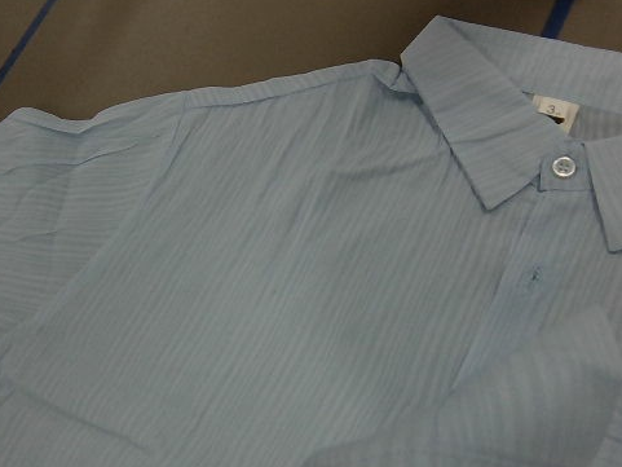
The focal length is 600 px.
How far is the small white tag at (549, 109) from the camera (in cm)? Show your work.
Real size ≈ 2.4 cm
Edge pixels: (533, 103), (574, 119)
Size in the image = √((574 − 533)² + (119 − 103)²) = 44 px
Depth = focal length × real size / size in the image = 600 × 2.4 / 44 = 32.7 cm
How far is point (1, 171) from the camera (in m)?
0.461
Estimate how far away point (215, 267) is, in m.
0.377
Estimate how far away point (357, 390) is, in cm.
32.3
